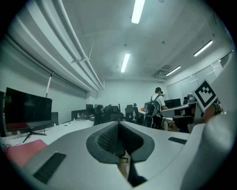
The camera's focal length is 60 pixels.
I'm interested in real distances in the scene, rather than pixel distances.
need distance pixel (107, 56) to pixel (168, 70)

13.3 feet

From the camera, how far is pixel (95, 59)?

7.2 feet

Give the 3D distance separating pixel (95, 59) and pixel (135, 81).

9.0 feet

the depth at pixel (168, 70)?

9.8 feet

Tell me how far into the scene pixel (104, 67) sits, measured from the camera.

9.2 feet

